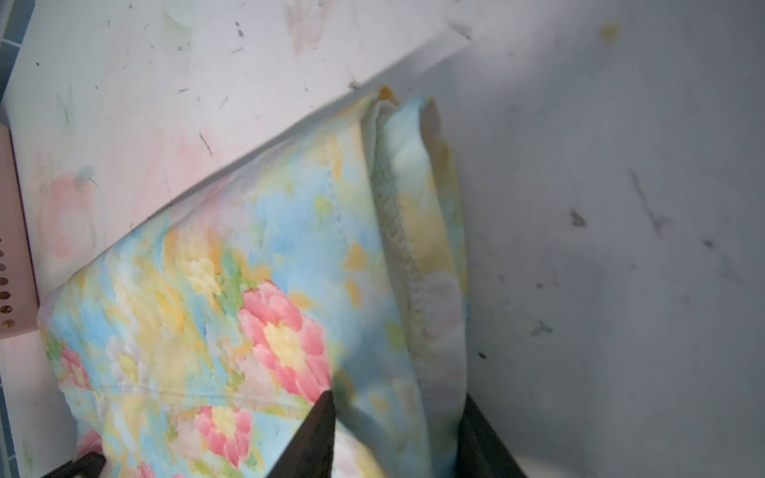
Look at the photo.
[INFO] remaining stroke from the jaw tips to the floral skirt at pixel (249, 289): 2.7 cm
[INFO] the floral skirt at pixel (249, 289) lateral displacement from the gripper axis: 5.3 cm left
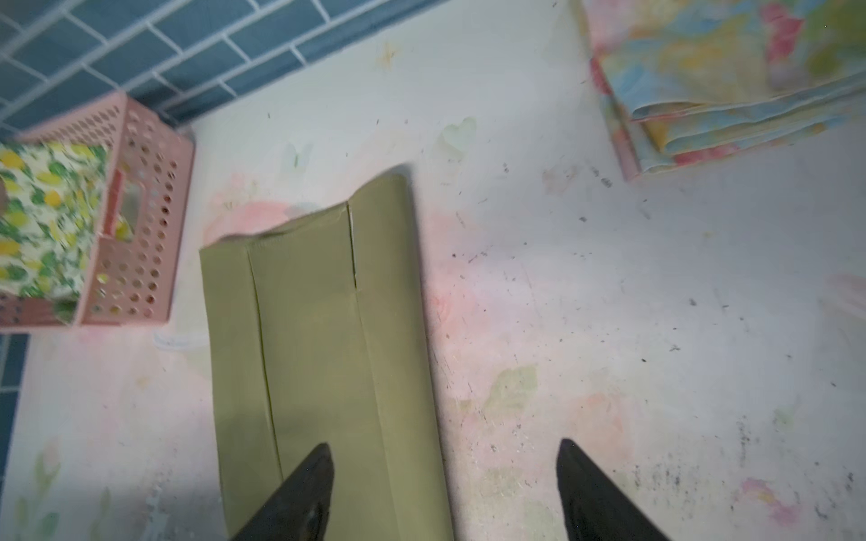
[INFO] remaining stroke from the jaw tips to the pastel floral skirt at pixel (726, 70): 18.6 cm
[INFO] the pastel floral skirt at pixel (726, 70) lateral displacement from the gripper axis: 20.0 cm right
